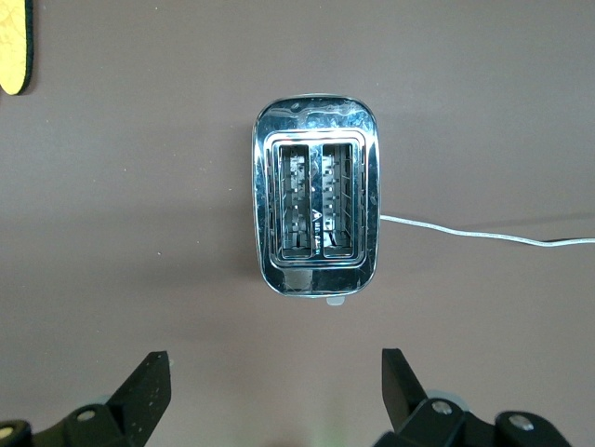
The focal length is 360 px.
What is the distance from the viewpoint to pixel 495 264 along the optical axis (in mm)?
633

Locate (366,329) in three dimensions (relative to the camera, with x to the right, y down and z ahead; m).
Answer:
(0.123, 0.191, 0.659)

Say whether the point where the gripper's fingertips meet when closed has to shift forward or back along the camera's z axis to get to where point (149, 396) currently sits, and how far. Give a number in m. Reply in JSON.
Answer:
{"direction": "back", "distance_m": 0.032}

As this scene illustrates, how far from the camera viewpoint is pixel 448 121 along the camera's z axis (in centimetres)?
59.1

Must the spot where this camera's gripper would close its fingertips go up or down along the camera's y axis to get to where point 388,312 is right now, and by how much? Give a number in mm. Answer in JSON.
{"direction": "down", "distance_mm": 99}

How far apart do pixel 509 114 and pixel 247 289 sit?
1.749ft

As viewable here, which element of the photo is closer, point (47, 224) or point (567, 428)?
point (47, 224)

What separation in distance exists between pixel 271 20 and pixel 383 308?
0.522 meters

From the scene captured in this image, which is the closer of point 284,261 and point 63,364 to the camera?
point 284,261

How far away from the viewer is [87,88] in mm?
589

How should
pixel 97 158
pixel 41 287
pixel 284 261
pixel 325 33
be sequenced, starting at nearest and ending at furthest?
pixel 284 261, pixel 325 33, pixel 97 158, pixel 41 287

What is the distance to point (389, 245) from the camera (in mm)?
630

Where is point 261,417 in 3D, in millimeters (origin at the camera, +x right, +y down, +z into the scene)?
(-74, 375, 696)

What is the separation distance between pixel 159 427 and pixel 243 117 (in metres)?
0.614

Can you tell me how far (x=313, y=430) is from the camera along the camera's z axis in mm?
700

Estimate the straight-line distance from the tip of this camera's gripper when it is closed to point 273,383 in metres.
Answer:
0.572

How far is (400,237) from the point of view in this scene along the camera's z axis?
627 mm

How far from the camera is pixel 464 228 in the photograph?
62.2cm

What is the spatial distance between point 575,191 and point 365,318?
42.0cm

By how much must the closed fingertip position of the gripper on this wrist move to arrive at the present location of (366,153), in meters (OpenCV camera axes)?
(0.091, -0.145, 0.265)

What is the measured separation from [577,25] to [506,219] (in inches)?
12.54

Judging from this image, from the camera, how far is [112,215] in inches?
24.66

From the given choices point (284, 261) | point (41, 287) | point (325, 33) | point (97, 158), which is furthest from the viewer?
point (41, 287)

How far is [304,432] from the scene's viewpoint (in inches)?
27.60

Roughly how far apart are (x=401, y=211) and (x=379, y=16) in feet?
1.034

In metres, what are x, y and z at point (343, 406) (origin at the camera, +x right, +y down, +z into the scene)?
(0.085, 0.349, 0.689)

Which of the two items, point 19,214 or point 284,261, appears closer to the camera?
point 284,261
